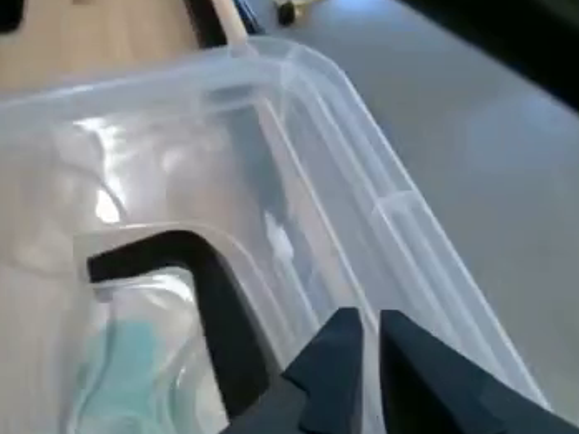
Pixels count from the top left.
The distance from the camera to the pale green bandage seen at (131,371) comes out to 28.7cm.
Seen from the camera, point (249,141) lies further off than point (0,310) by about 9.2cm.
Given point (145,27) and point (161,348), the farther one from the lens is point (145,27).
